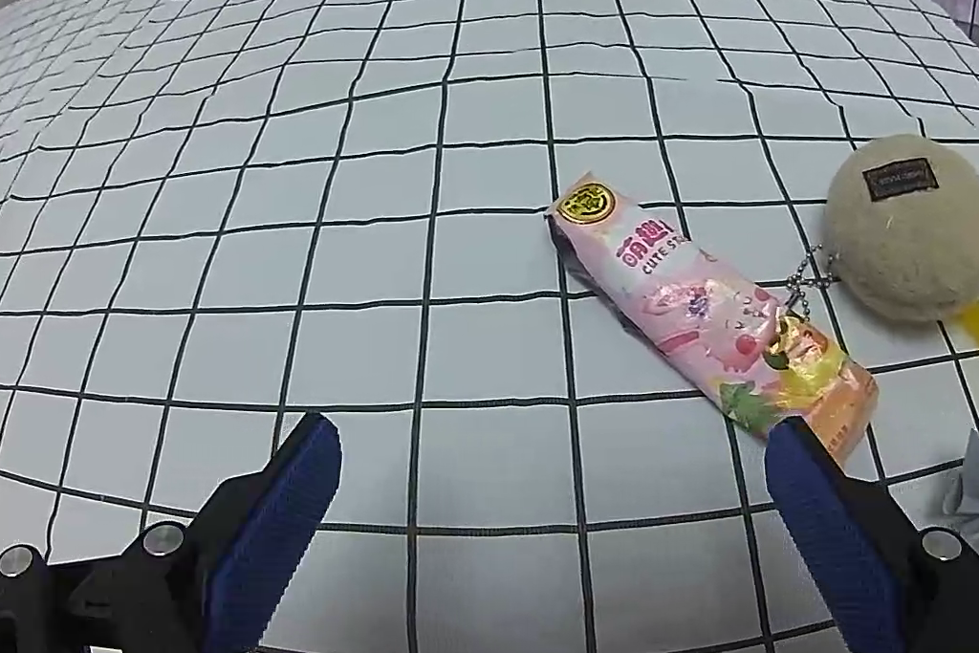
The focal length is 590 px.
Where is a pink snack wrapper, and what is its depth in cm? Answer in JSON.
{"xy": [707, 320], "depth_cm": 16.7}
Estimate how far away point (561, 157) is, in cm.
23.8
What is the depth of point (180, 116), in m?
0.27
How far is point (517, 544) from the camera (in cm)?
14.5
